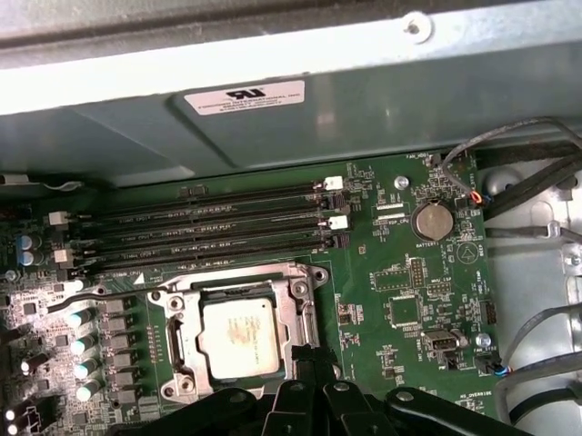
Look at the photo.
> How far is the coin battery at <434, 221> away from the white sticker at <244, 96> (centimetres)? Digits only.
14.2
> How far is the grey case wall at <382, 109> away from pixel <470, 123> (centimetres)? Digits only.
6.1
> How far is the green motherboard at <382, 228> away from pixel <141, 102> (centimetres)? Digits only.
15.0
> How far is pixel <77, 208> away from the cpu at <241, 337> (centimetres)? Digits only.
11.9
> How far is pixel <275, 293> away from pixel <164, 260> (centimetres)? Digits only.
6.6
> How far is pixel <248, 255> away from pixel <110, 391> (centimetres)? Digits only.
11.3
